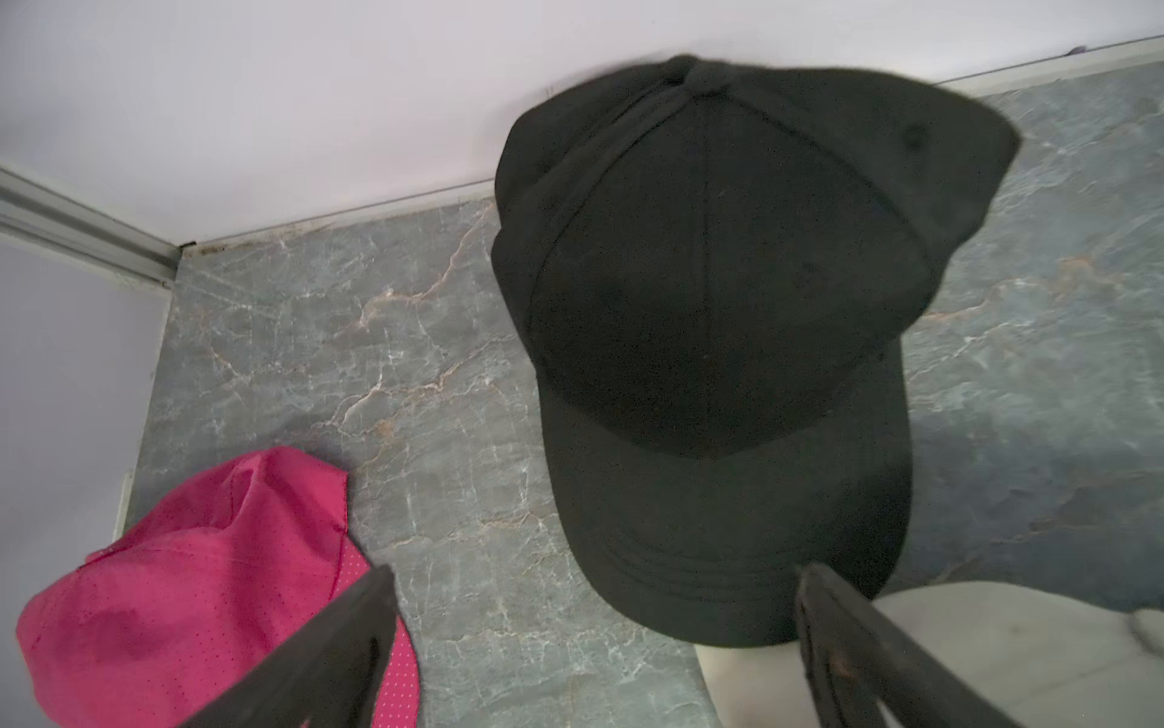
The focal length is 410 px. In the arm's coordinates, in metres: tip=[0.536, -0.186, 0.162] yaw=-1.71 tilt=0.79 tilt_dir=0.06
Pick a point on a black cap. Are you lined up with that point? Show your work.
Black cap: at (737, 213)
Spot straight below the gripper: (630, 538)
Error right in the picture ≈ 0.047 m
Error up in the picture ≈ 0.102 m
Picture right, in the arm's axes = (cos(yaw), sin(yaw)) = (cos(-1.71), sin(-1.71)) = (-0.139, -0.990)
Picture up, in the arm's axes = (-sin(yaw), cos(yaw)) = (0.990, -0.139)
Move = error right · picture right + error up · picture up = 0.047 · (-0.139, -0.990) + 0.102 · (0.990, -0.139) = (0.094, -0.061) m
New position = tip + move = (0.536, -0.186) + (0.094, -0.061) = (0.630, -0.247) m
Distance to move = √(0.094² + (-0.061)²) = 0.112 m
Lined up (within 0.02 m)? 0.112 ≥ 0.02, so no
